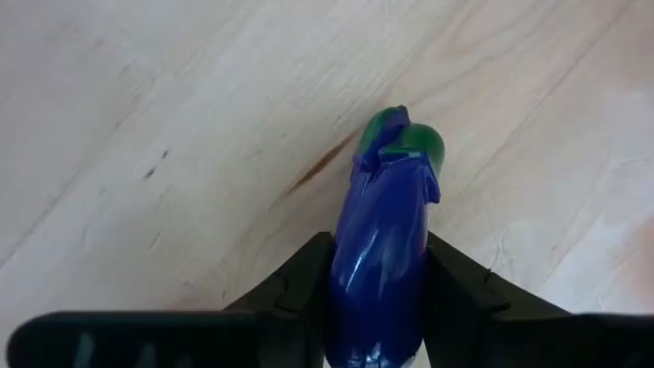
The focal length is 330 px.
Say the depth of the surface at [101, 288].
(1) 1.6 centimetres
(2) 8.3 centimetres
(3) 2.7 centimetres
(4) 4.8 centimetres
(2) 8.3 centimetres
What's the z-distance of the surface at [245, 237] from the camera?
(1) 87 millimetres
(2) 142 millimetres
(1) 87 millimetres
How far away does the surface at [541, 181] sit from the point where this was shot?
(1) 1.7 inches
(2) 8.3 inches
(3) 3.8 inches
(3) 3.8 inches
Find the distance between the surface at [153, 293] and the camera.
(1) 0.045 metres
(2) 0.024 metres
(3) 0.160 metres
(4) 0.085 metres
(4) 0.085 metres
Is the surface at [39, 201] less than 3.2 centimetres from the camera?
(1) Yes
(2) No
(2) No
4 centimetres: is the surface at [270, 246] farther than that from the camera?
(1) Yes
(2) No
(1) Yes
